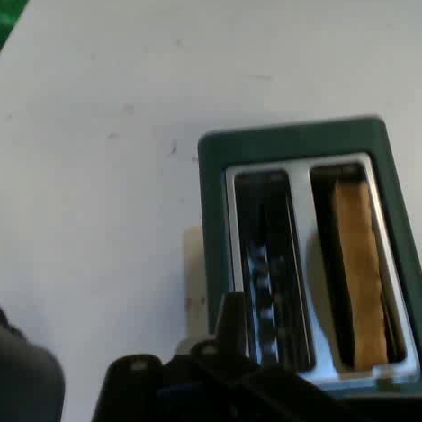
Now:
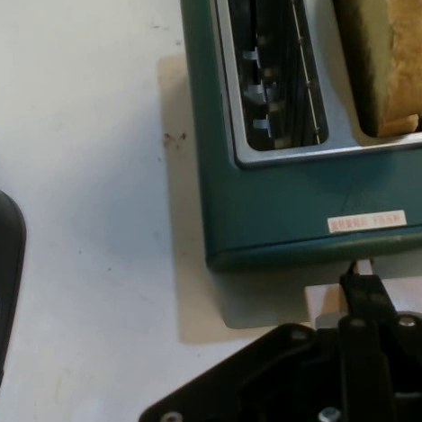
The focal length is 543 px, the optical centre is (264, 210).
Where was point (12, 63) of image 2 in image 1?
[60, 233]
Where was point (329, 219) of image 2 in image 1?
out of view
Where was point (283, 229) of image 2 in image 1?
out of view
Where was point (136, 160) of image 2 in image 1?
[161, 323]
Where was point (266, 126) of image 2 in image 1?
[271, 315]
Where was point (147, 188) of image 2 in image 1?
[169, 350]
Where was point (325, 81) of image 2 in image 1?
[313, 316]
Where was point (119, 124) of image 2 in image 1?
[148, 289]
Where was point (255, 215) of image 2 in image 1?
out of view
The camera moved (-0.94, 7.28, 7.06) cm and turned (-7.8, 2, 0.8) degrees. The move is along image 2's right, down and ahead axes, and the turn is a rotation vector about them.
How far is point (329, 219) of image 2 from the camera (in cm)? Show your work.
Match in image 1: out of view, so can't triangulate
Depth ≈ 21.4 cm
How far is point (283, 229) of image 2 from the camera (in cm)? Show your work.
Match in image 1: out of view, so can't triangulate
Depth ≈ 21.3 cm
